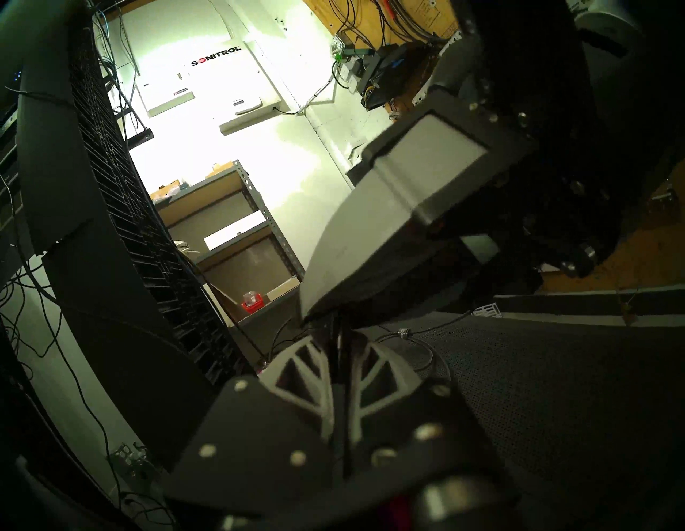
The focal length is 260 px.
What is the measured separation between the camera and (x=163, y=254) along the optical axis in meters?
0.506

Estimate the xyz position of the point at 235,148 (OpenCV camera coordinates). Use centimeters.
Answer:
(-69.6, -76.2, 165.1)

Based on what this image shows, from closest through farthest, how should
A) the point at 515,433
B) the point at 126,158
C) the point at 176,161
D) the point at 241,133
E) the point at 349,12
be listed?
the point at 515,433 → the point at 126,158 → the point at 349,12 → the point at 176,161 → the point at 241,133

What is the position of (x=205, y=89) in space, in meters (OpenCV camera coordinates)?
(-0.919, -1.186, 1.579)

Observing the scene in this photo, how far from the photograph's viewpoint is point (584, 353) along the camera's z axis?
0.173 metres

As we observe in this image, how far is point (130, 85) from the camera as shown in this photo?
1431 mm

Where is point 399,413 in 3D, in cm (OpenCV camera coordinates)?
(1.6, 4.0, 6.6)

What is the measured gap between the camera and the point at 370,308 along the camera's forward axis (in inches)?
3.98

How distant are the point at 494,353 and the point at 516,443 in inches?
4.39

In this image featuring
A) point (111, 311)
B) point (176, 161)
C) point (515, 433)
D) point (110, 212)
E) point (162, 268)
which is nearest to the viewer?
point (515, 433)

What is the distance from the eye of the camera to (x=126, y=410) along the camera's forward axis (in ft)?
1.006

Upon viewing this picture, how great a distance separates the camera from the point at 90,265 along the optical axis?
313 millimetres

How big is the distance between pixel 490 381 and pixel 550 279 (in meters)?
1.204

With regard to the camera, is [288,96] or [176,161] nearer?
[176,161]

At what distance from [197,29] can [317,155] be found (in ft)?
4.620

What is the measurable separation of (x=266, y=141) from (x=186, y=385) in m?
1.734

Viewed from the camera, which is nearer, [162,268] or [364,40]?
[162,268]

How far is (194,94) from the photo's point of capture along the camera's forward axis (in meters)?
1.561

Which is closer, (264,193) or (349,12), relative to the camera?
(349,12)

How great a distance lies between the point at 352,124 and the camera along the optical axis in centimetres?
176.5

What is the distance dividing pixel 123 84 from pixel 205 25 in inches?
30.69

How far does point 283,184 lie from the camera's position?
171.0 centimetres

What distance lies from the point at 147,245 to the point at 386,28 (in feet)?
4.401
